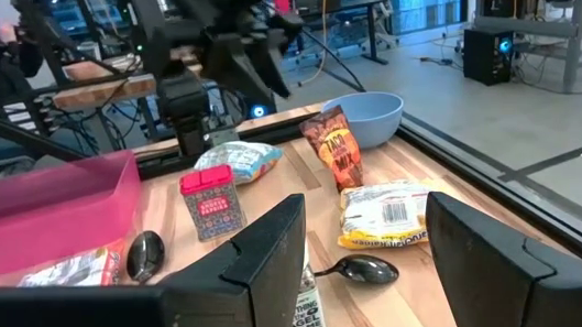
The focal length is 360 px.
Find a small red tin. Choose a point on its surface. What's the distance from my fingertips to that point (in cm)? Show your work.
Where the fingertips would meet: at (374, 212), depth ~ 10.9 cm
Small red tin: at (207, 187), depth ~ 44.6 cm
Forward = object depth - fingertip depth = 44.6 - 10.9 = 33.7 cm
Right of the fingertips ~ -17.5 cm
Down from the fingertips ~ 2.7 cm
Distance = sqrt(forward**2 + right**2 + down**2) = sqrt(33.7**2 + (-17.5)**2 + 2.7**2) = 38.1 cm
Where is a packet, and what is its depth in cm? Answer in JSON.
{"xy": [325, 128], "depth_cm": 51.6}
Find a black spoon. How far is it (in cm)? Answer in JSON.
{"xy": [366, 269], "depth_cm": 36.9}
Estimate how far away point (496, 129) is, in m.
2.615
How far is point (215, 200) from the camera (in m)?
0.456
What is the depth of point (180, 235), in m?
0.492
